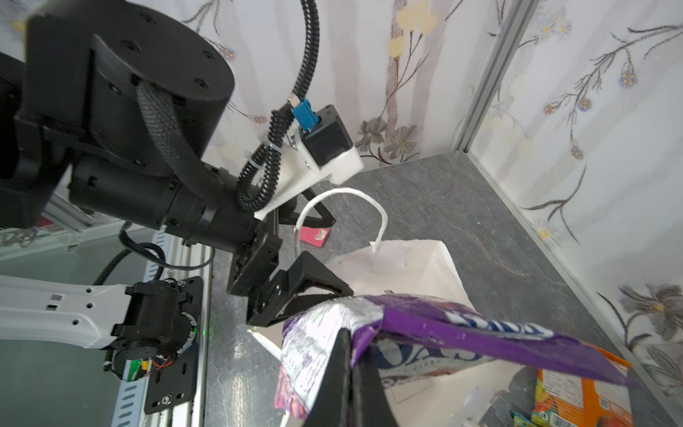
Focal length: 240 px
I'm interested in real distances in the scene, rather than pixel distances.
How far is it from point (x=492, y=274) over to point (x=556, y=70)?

39.9 cm

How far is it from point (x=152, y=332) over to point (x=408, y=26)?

63.5 cm

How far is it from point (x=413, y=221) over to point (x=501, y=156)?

30.0 cm

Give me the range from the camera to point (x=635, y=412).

Point (x=635, y=412) sits about 38.0 cm away.

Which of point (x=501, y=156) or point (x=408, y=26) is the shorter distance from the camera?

That would be point (x=408, y=26).

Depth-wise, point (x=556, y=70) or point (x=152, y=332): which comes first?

That would be point (x=152, y=332).

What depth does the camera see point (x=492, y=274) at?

Approximately 50.6 cm.

